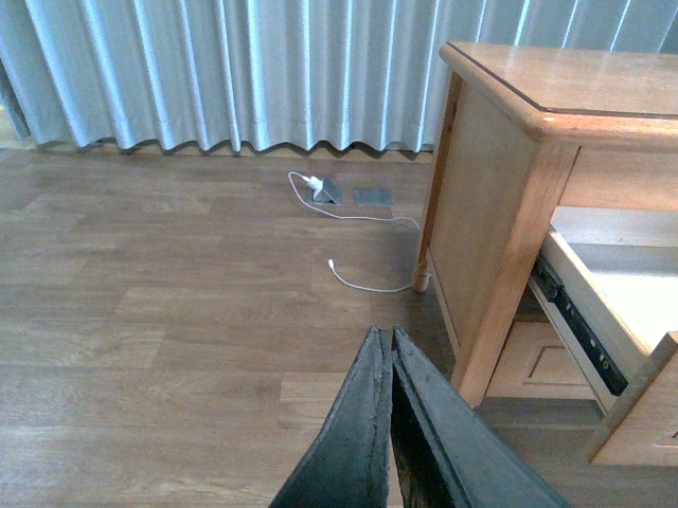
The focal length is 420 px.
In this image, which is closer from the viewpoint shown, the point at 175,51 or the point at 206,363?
the point at 206,363

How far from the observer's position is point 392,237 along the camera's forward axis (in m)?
1.213

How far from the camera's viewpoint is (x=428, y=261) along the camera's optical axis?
904mm

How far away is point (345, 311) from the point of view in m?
0.940

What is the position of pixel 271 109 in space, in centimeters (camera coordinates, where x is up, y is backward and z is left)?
(57.9, -161.7, 25.7)

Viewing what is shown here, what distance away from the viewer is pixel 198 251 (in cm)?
110.9

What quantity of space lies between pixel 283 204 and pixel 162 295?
0.527 meters

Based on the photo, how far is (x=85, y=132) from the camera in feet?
5.322

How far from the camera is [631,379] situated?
30.9 cm

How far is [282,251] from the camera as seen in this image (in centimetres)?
112.8

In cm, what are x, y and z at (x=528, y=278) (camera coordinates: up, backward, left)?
(-2.1, -47.3, -21.3)

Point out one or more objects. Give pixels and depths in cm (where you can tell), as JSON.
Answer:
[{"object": "floor socket", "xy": [373, 195], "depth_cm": 145.2}, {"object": "dresser", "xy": [498, 212], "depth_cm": 48.0}, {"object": "white cable", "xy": [367, 289]}]

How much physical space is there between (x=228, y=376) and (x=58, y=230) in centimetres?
75.1

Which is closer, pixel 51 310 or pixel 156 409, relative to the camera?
pixel 156 409

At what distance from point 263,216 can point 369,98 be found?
0.681 meters

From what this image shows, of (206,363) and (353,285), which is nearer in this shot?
(206,363)

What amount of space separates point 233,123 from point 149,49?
363 millimetres

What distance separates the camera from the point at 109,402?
71.8 centimetres
